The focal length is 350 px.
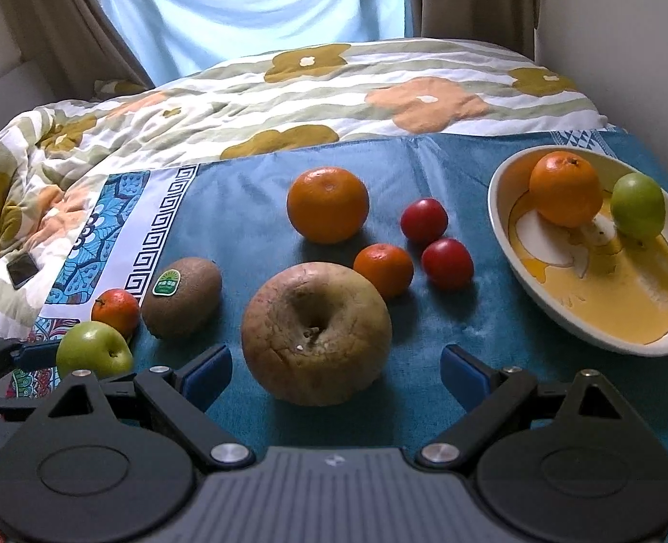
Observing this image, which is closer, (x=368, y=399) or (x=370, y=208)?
(x=368, y=399)

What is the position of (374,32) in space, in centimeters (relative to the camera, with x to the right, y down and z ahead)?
(17.6, -102.6, 129.1)

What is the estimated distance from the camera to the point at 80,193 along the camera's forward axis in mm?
757

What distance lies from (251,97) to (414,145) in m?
0.752

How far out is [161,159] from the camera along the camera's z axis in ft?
2.561

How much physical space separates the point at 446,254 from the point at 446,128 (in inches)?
23.28

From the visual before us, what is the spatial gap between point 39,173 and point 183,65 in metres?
0.889

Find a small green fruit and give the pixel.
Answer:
[639,203]

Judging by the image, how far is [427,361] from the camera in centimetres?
19.4

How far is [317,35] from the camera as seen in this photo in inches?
50.57

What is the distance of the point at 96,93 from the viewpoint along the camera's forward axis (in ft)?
4.113

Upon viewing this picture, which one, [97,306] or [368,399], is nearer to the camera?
[368,399]

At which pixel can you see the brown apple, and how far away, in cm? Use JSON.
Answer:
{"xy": [315, 332], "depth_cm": 15.7}

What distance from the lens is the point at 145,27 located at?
1.146 meters

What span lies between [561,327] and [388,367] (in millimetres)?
112

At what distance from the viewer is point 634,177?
0.640 feet

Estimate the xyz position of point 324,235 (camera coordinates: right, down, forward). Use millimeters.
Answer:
(-7, -24, 243)

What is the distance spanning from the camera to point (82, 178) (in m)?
0.805

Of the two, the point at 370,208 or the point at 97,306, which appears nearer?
the point at 97,306
